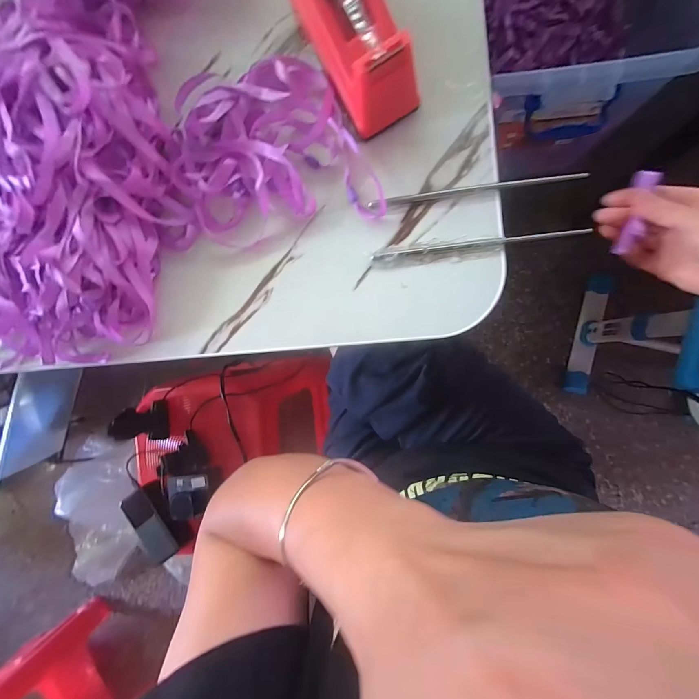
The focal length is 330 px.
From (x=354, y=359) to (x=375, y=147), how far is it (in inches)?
8.80

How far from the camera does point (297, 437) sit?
89.6 cm

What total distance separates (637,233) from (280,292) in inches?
12.80

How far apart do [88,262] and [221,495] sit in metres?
0.246

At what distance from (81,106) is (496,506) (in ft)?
1.483

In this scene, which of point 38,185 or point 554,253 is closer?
point 38,185

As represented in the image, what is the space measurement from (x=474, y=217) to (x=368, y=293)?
0.116 m

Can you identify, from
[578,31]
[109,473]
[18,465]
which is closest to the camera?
[578,31]

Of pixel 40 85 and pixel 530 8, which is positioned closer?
pixel 40 85

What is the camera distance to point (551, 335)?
92.0cm

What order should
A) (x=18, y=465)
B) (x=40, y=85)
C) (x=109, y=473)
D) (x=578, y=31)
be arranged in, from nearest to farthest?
(x=40, y=85) < (x=578, y=31) < (x=18, y=465) < (x=109, y=473)

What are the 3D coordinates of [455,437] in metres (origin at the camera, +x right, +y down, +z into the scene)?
(0.127, 0.106, 0.393)

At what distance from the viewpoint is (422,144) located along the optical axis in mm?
303

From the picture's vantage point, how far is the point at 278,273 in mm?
321

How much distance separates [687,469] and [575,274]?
605 millimetres

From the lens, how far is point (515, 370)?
950mm

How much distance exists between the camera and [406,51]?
0.243 meters

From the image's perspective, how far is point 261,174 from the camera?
29.8 cm

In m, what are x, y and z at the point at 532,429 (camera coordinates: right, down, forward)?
(0.225, 0.099, 0.402)

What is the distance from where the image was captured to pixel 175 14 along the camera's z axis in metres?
0.352

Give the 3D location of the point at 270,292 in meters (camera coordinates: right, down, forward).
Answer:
(-0.078, -0.057, 0.323)

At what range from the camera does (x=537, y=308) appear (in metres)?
0.920

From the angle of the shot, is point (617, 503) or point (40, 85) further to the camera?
point (617, 503)
